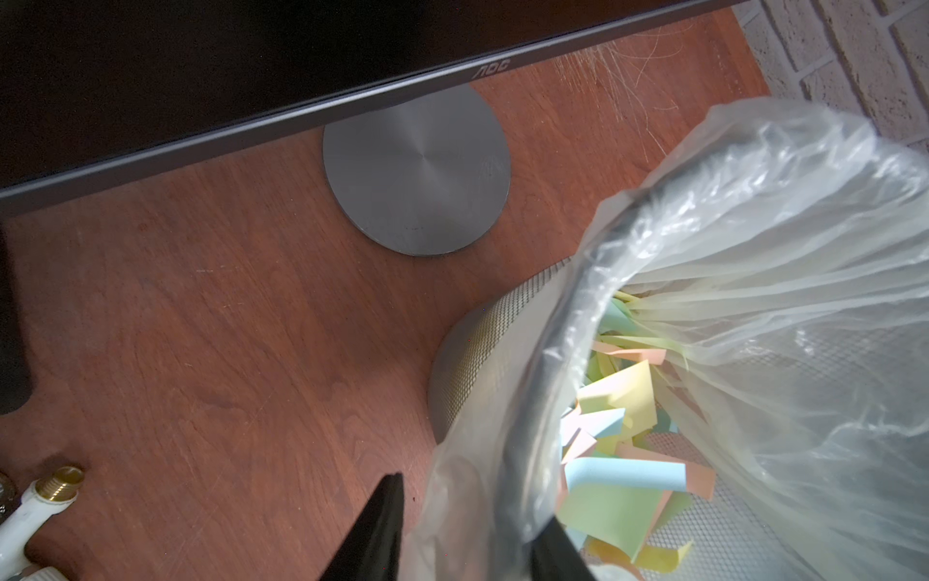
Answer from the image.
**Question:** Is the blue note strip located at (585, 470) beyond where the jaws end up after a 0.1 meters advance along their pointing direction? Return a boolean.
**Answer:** False

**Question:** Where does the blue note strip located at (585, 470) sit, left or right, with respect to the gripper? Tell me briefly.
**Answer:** Right, as far as I can tell.

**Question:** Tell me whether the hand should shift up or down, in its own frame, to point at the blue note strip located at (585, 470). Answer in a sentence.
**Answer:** Go down.

